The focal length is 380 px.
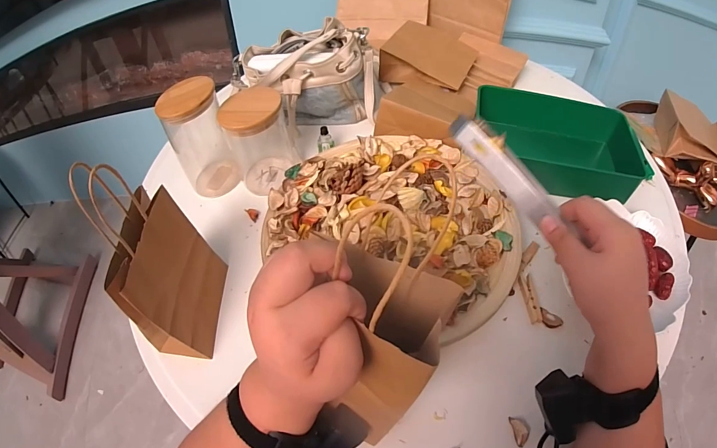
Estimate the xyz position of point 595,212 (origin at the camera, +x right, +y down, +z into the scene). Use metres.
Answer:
(0.174, -0.007, 0.240)

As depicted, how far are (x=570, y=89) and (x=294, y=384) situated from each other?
0.72 meters

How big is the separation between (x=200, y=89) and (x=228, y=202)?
0.529 ft

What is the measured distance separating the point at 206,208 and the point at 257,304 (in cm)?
35.9

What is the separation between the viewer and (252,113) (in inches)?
16.84

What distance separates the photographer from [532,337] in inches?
14.32

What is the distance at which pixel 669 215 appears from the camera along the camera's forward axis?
42.6 cm

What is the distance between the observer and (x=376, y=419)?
0.907 ft

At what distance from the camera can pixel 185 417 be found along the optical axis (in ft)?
1.11

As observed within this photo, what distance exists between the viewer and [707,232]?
56.9 cm

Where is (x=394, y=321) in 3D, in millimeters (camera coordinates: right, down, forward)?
(26, 76, 289)

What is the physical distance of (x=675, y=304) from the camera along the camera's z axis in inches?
12.42

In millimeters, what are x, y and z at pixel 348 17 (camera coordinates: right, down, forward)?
(-39, -451, 746)

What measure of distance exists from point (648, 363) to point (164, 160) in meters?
0.70

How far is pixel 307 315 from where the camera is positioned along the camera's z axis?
195 mm

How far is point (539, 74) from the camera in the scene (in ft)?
2.17
